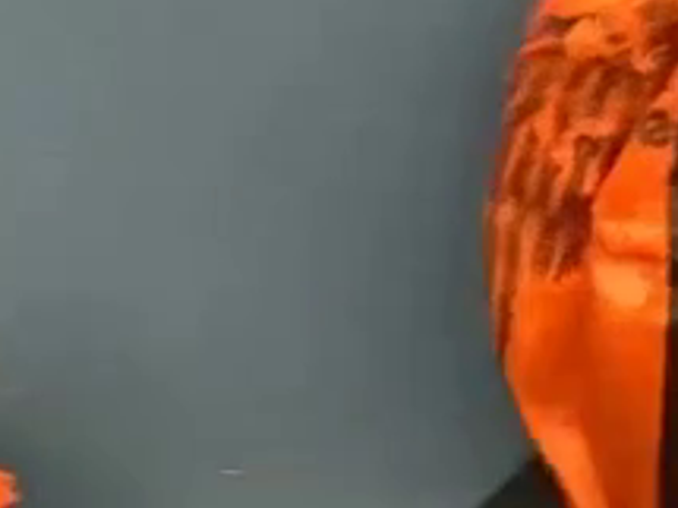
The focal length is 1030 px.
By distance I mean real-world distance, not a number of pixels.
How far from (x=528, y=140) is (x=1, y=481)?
56mm

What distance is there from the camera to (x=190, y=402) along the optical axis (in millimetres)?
107

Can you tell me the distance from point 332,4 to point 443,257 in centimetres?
2.6

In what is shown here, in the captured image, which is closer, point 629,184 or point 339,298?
point 629,184

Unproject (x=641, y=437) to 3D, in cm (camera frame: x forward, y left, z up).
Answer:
(7.8, -2.4, -1.4)

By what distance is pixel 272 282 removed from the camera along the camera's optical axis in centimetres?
10.3

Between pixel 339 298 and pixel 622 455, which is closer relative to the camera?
pixel 622 455

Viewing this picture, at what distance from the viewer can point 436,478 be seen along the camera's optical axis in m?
0.110

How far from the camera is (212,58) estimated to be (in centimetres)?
9.5

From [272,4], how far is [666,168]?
1.54 inches

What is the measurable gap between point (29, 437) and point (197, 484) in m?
0.016

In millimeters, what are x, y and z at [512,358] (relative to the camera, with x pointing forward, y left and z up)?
(83, -14, -9)

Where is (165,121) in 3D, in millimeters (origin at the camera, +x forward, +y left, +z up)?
(98, 15, 12)

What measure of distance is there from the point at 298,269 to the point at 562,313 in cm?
3.2

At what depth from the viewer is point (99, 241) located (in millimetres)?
102

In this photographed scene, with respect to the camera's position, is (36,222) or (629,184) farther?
(36,222)

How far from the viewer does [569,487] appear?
0.082 m

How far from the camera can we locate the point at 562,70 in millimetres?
78

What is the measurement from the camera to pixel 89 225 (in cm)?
10.1

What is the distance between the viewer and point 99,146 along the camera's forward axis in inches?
3.88
